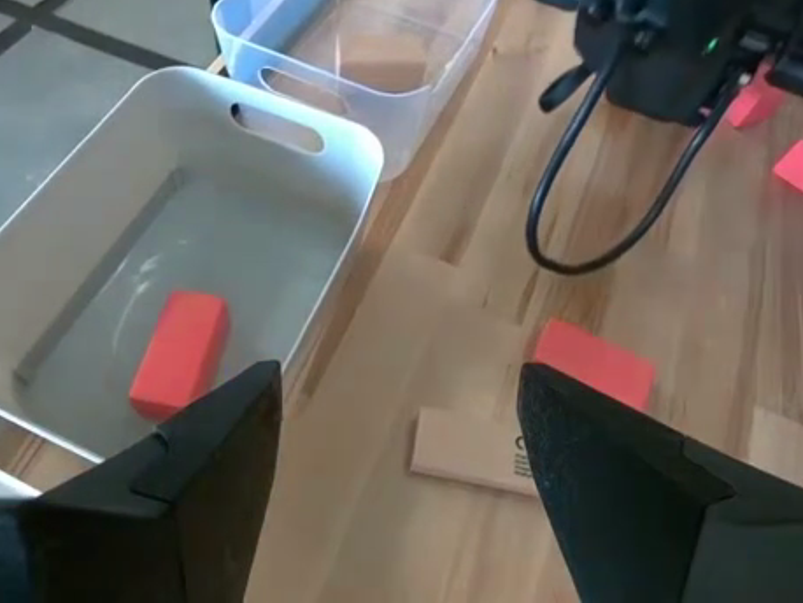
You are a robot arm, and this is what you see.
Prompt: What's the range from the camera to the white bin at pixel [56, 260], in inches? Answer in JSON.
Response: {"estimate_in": 11.2}

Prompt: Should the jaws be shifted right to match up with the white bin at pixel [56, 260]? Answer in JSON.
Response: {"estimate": false}

